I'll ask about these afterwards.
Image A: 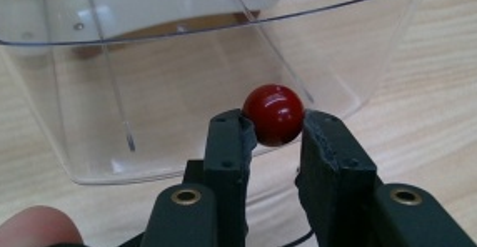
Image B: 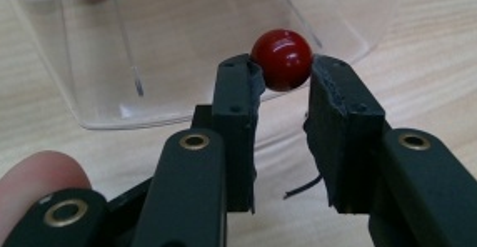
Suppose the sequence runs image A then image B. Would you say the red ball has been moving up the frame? yes
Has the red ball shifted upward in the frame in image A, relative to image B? no
